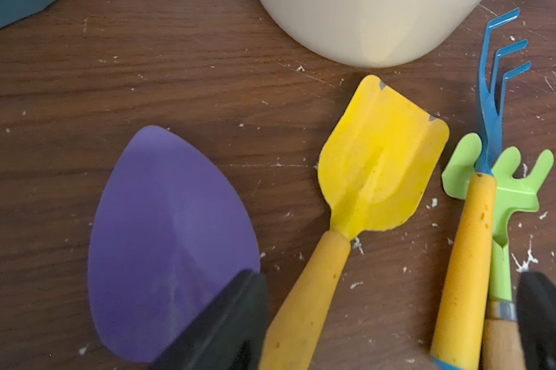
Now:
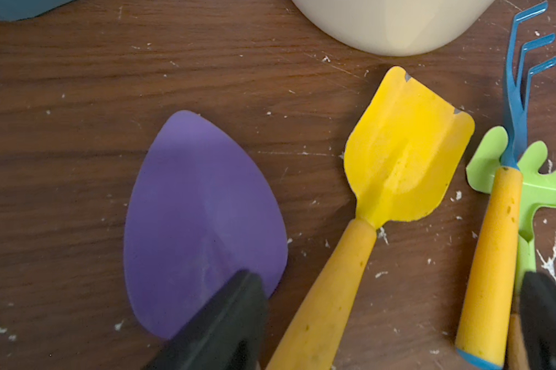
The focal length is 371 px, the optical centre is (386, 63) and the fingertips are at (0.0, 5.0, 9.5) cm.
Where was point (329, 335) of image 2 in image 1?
[300, 351]
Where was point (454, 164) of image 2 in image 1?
[430, 171]
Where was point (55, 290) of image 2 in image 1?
[15, 316]
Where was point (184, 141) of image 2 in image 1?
[151, 156]
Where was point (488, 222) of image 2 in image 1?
[462, 229]
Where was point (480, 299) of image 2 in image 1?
[454, 306]
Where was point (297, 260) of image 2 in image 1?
[270, 274]
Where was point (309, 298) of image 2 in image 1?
[281, 313]
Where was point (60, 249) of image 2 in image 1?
[21, 273]
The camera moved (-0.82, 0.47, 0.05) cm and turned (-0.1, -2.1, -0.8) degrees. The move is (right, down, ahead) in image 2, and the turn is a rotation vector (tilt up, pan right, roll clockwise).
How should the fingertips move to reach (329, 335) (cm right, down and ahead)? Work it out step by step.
Match in image 1: (300, 351)
Lens distortion: small
Corrected for the turn = (300, 351) rotated by (0.1, 2.1, 0.8) degrees = (310, 347)
Disparity in x = 310 - 329 = -19 px
Pixels from centre = 310 - 386 = -76 px
Depth = (focal length · move right - pixels from centre · move ahead) / disparity = (371 · (-0.82) - (-76) · 0.05) / (-19) = (-304.22 - (-3.8)) / (-19) = -300.42 / (-19) = 15.8 cm
Right of the camera ≈ -2.5 cm
Down from the camera ≈ 10.8 cm
From the fingertips = (right, down, depth) - fingertips = (-2.5, 10.8, 15.8) - (0.0, 5.0, 9.5) = (-2.5, 5.8, 6.3) cm
Is that point where the fingertips would close? no
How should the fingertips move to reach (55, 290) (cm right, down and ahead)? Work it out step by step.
Match in image 1: (15, 316)
Lens distortion: small
Corrected for the turn = (15, 316) rotated by (0.1, 2.1, 0.8) degrees = (38, 301)
Disparity in x = 38 - 55 = -17 px
Pixels from centre = 38 - 386 = -348 px
Depth = (focal length · move right - pixels from centre · move ahead) / disparity = (371 · (-0.82) - (-348) · 0.05) / (-17) = (-304.22 - (-17.4)) / (-17) = -286.82 / (-17) = 16.9 cm
Right of the camera ≈ -15.2 cm
Down from the camera ≈ 9.7 cm
From the fingertips = (right, down, depth) - fingertips = (-15.2, 9.7, 16.9) - (0.0, 5.0, 9.5) = (-15.2, 4.7, 7.4) cm
Is that point where the fingertips would close? no
